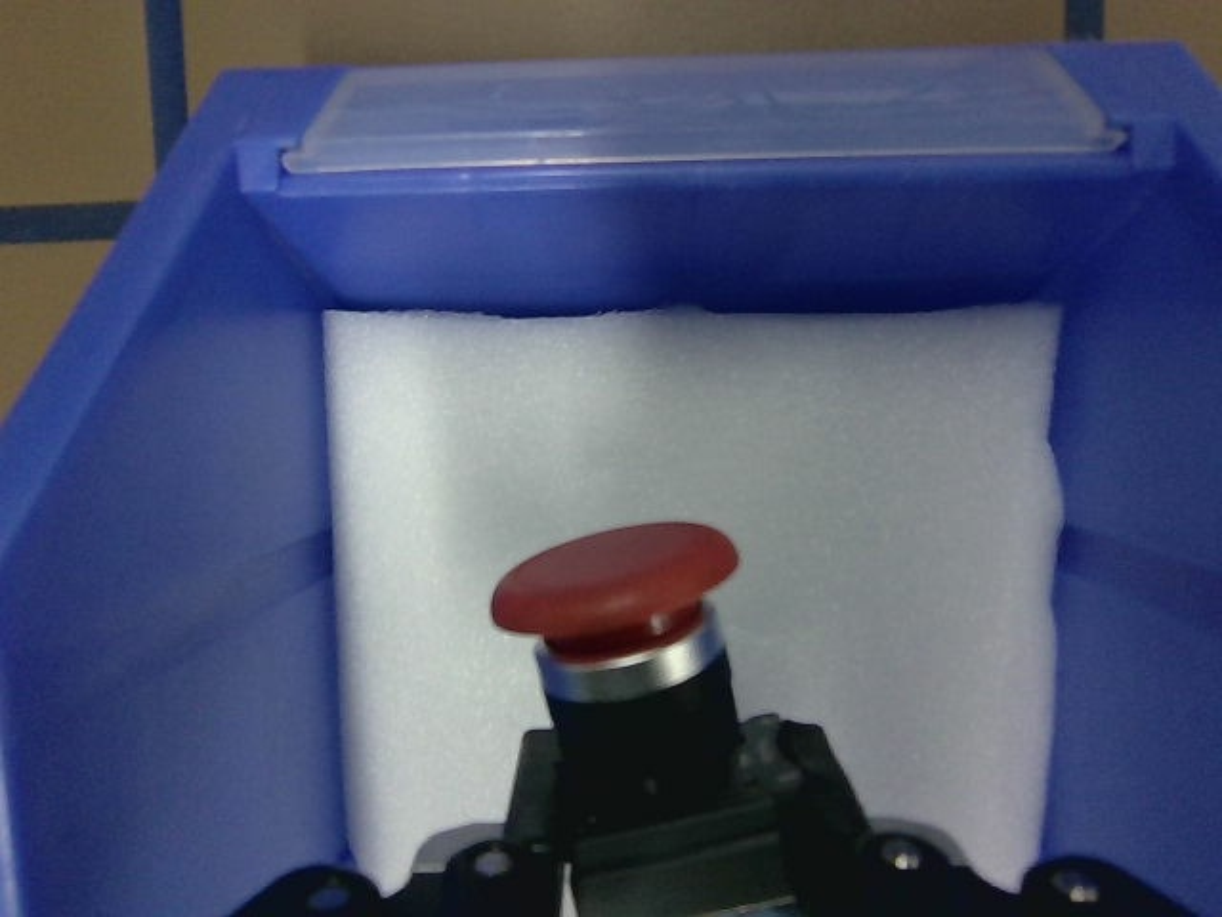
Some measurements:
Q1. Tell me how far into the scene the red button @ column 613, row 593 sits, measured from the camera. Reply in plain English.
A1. Measured from the camera, the red button @ column 613, row 593 is 12.5cm away.

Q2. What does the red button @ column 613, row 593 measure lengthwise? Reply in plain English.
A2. Lengthwise, the red button @ column 613, row 593 comes in at around 3.7cm.

